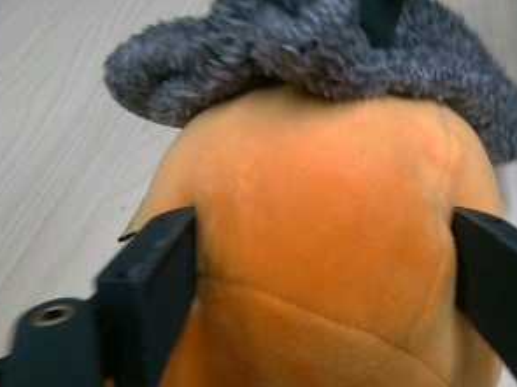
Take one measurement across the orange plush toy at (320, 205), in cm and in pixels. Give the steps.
Physical size ≈ 9.6 cm
Opposite edges: (142, 205), (500, 205)
Size in pixels = 500 − 142 = 358 px
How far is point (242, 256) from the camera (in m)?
0.080
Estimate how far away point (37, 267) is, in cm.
20.6
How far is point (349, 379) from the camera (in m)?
0.073
